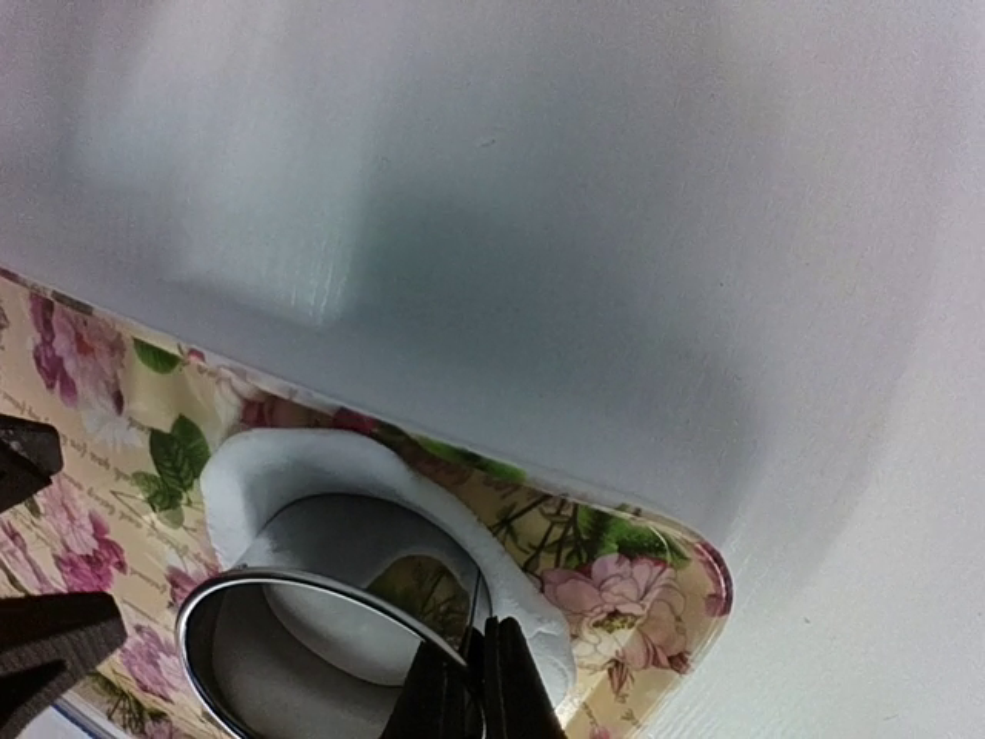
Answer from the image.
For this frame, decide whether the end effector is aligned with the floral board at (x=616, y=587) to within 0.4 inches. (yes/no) no
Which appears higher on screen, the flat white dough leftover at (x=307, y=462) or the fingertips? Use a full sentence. In the image, the flat white dough leftover at (x=307, y=462) appears higher than the fingertips.
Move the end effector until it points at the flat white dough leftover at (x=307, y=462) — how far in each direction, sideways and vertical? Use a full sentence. Move 1.4 inches left and 1.1 inches up to align with the flat white dough leftover at (x=307, y=462).
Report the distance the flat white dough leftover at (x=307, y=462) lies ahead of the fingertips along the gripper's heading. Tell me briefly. 0.8 inches or so.
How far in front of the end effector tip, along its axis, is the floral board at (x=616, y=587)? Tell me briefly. 0.5 inches in the pointing direction.
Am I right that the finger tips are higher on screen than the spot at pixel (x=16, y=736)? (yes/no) Yes.
